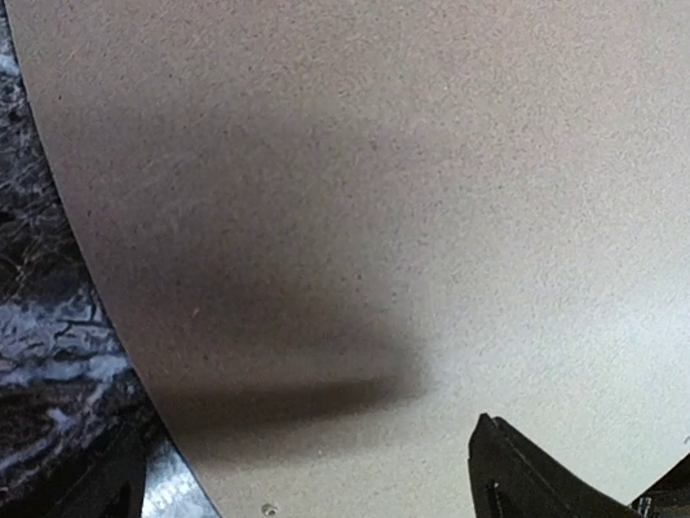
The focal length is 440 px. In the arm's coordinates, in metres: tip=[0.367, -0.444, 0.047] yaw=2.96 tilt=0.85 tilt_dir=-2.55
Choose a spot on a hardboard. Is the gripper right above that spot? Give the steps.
Hardboard: pixel (384, 159)
Where the gripper would land: (264, 431)
Gap right in the image ≈ 0.023 m
Gap up in the image ≈ 0.070 m
Image right, in the arm's axes = (cos(yaw), sin(yaw)) = (cos(2.96), sin(2.96)) = (-0.984, 0.181)
Image up, in the arm's axes = (-sin(yaw), cos(yaw)) = (-0.181, -0.984)
Move = gap right · image right + gap up · image up = 0.023 · (-0.984, 0.181) + 0.070 · (-0.181, -0.984) = (-0.035, -0.065) m
Goal = tip + move = (0.367, -0.444) + (-0.035, -0.065) = (0.332, -0.509) m
Distance to move = √((-0.035)² + (-0.065)²) = 0.074 m
Lined up (within 0.02 m)? 0.074 ≥ 0.02, so no
